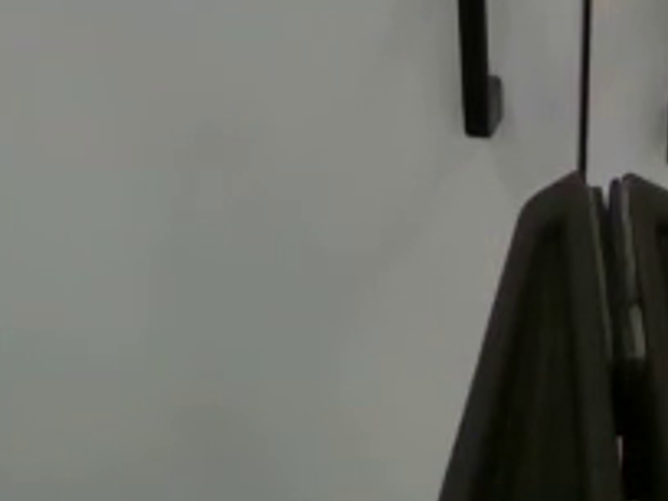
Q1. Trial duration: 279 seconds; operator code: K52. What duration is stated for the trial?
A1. 279 seconds

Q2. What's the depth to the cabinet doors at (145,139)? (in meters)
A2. 0.493 meters

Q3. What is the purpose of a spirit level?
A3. A spirit level is used to check whether a surface is horizontal or vertical.

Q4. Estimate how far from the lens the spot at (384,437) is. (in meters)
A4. 0.544 meters

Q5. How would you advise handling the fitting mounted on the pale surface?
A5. Close the gripper securely around its bar and pull outward gently and steadily.

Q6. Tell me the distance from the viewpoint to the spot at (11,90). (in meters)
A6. 0.504 meters

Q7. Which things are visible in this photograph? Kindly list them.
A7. Pale door panels, a black handle, dark gripper fingers

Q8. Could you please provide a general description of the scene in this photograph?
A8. The view is mostly filled by a plain, pale grey surface that appears to be a cabinet front, with a narrow dark gap at the upper right. A black handle is mounted near that gap. The dark fingers of a gripper point upward at the lower right.

